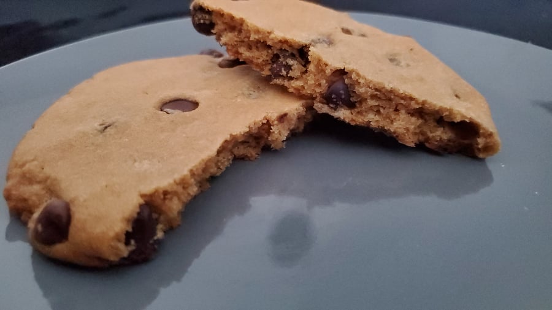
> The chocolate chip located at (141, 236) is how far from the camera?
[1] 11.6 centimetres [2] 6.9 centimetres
[1]
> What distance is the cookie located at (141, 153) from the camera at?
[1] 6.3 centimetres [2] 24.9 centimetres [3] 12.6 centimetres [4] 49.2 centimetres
[3]
